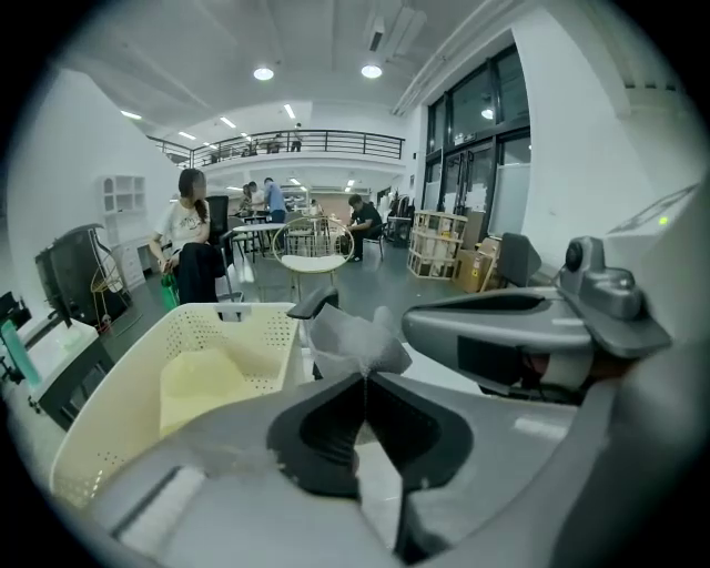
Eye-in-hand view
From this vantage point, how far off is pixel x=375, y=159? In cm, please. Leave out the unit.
464.5
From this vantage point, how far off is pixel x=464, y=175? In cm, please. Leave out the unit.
278.9
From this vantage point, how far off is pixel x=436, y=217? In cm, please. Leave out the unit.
192.3
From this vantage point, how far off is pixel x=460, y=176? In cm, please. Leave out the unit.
288.4
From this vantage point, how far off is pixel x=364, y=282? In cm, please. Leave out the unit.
203.1
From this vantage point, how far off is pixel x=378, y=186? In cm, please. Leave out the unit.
545.2
